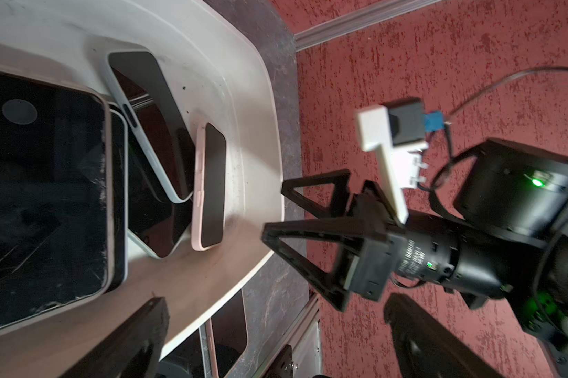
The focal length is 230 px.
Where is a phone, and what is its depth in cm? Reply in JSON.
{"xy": [211, 140], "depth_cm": 30.9}
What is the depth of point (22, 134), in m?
0.15
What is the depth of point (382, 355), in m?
0.62
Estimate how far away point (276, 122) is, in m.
0.36
